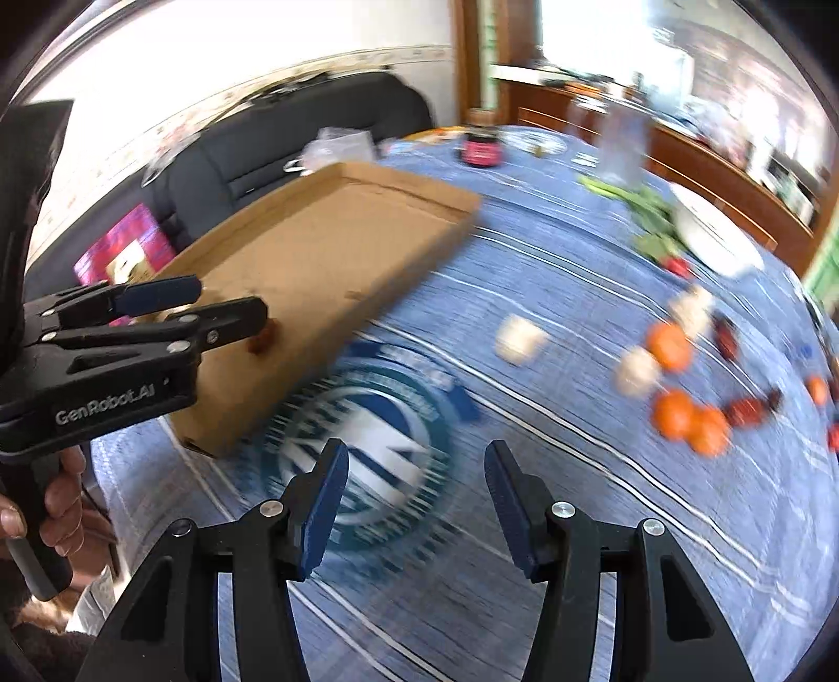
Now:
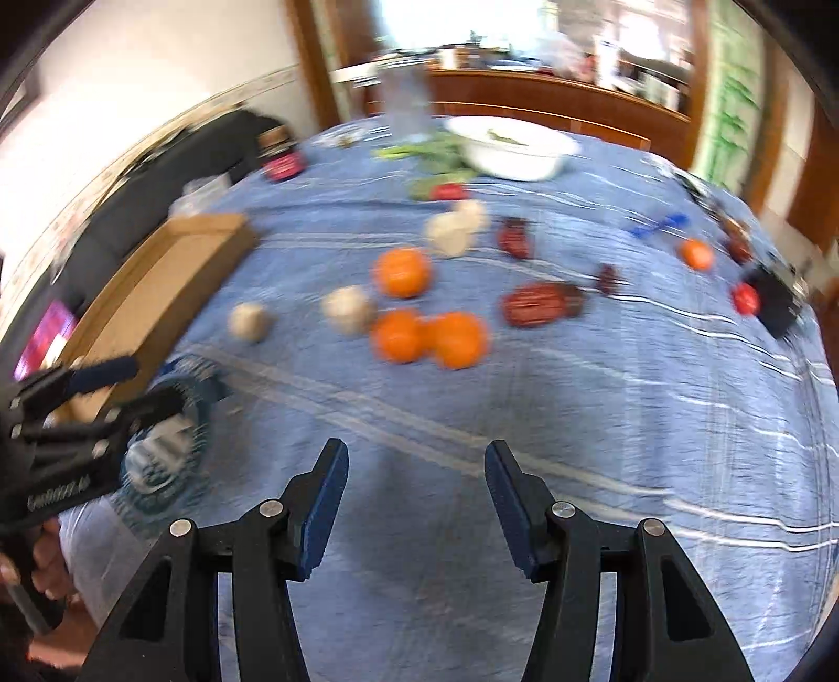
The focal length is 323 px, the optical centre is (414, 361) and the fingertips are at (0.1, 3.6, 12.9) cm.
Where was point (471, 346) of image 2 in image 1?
[721, 442]
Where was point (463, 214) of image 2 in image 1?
[700, 302]
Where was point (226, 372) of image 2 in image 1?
[474, 390]
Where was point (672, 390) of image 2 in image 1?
[791, 501]
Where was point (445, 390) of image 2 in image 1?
[692, 473]
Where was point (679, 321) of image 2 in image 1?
[801, 446]
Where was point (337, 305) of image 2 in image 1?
[634, 366]
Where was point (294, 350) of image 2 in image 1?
[569, 392]
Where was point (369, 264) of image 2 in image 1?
[622, 317]
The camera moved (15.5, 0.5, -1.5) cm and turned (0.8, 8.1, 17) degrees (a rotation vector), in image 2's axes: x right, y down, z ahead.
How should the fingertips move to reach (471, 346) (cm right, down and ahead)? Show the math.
Match in image 1: (721, 442)
Lens distortion: too large to triangulate
Depth by eye ≈ 17.6 cm
Right of the camera = (x - centre x) * depth / focal length = (471 - 414) * 17.6 / 323 = 3.1 cm
Down from the camera = (y - centre y) * depth / focal length = (346 - 361) * 17.6 / 323 = -0.8 cm
Offset = (right, down, depth) - fingertips = (3.1, -0.8, 17.6) - (0.1, 3.6, 12.9) = (3.0, -4.4, 4.7) cm
Between the fingers? no
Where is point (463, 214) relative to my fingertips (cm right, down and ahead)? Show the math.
Match in image 1: (700, 302)
Lens distortion: too large to triangulate
Depth by eye ≈ 24.6 cm
Right of the camera ≈ 4.1 cm
Down from the camera ≈ -12.2 cm
Offset = (right, down, depth) - fingertips = (4.1, -12.2, 24.6) - (0.1, 3.6, 12.9) = (4.0, -15.8, 11.7) cm
Between the fingers? no
